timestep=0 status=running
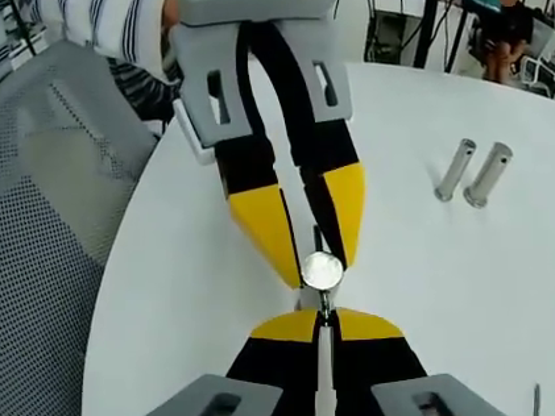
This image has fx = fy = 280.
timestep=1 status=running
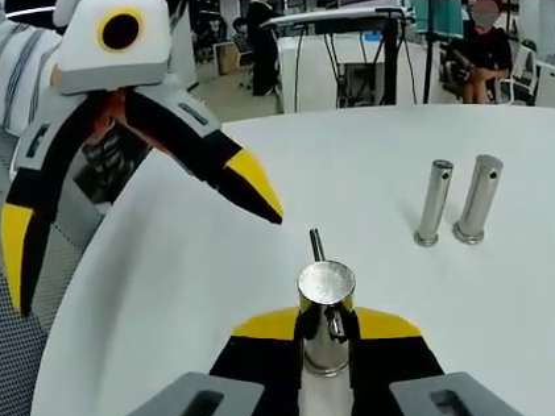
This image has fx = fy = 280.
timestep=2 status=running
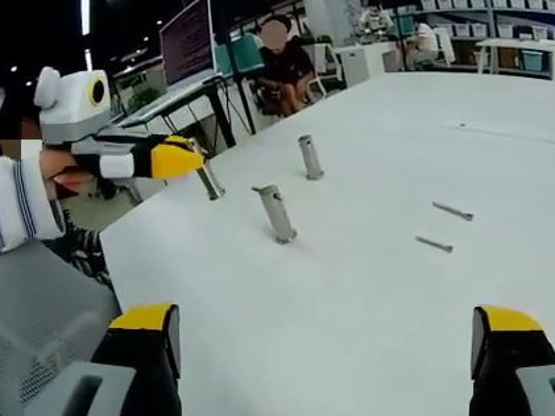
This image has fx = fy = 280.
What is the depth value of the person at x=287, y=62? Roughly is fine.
207 centimetres.

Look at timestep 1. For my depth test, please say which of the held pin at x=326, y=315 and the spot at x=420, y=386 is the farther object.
The held pin at x=326, y=315.

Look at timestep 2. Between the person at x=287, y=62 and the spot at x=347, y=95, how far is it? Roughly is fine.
151 centimetres.

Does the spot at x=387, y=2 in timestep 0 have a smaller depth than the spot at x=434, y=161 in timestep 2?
No.

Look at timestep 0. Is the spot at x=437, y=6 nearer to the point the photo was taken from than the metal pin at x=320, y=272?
No.

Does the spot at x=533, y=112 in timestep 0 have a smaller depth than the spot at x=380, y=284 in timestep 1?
No.

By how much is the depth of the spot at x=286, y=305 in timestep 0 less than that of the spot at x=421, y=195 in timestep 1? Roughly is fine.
5 centimetres.

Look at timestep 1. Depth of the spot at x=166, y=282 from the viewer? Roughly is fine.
19 centimetres.

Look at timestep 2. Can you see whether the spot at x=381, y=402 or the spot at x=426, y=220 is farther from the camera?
The spot at x=426, y=220.

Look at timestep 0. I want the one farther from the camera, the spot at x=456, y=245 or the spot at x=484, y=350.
The spot at x=456, y=245.

